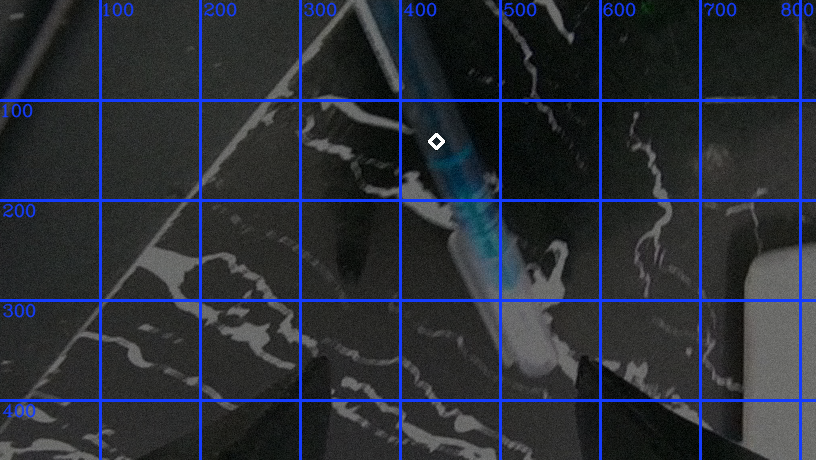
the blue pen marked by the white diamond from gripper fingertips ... 54 millimeters.
